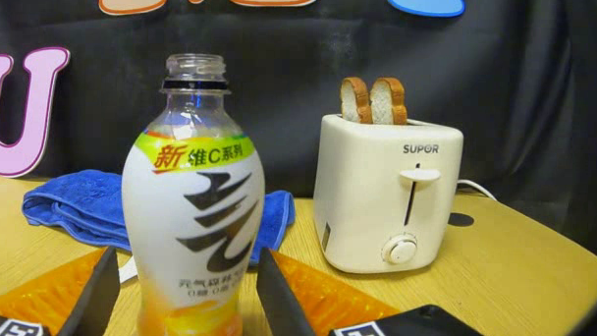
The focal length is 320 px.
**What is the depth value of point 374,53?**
About 0.447 m

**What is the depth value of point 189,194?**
About 0.099 m

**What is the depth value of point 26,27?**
About 0.368 m

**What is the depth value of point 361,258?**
About 0.287 m

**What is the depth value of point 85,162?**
About 0.481 m

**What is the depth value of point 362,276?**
About 0.303 m

